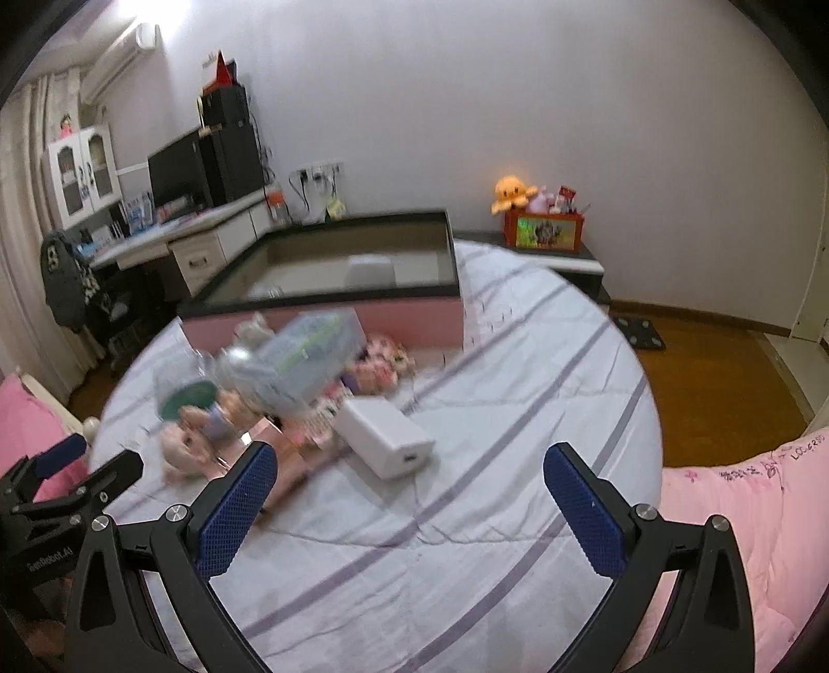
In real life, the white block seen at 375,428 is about 2.3 inches long.
